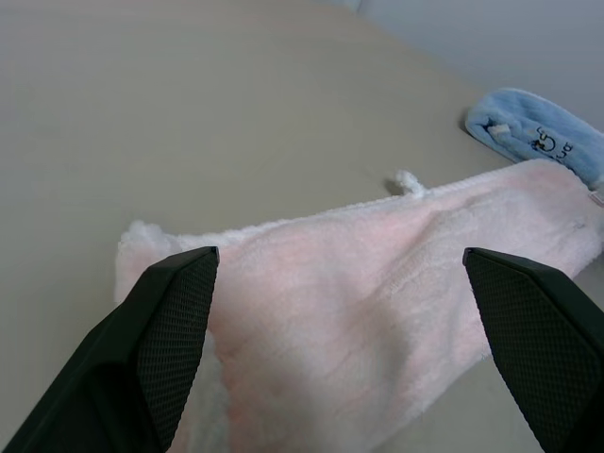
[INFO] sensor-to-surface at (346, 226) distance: 17.3 centimeters
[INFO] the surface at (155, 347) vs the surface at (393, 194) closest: The surface at (155, 347)
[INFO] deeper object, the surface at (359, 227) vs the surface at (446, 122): The surface at (446, 122)
